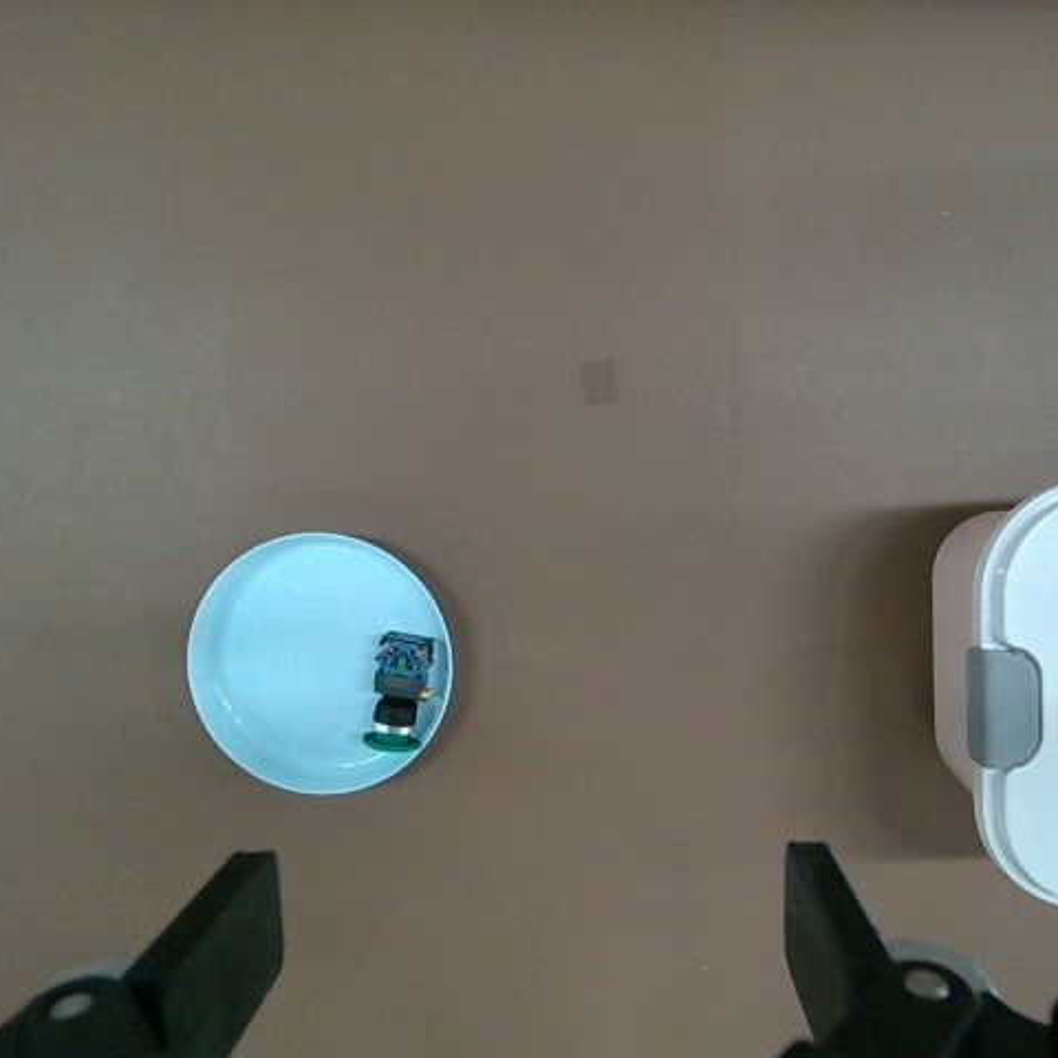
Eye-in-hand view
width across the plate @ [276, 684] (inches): 7.3
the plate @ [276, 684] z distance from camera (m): 0.606
